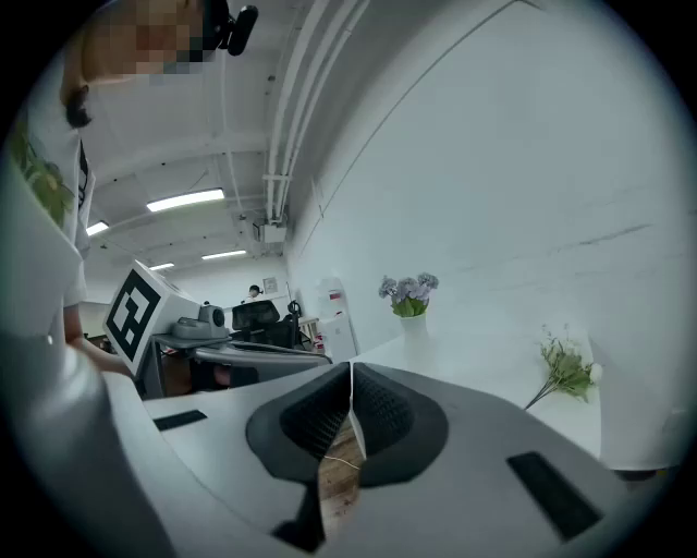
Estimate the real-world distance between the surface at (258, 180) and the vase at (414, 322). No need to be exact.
Close to 380cm.
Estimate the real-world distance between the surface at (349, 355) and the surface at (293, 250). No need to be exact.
Close to 301cm.
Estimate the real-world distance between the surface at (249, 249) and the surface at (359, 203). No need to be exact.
Close to 457cm.
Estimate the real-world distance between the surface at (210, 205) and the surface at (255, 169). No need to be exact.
Close to 139cm.
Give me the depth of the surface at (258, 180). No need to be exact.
281cm, roughly.
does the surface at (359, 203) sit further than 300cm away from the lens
No
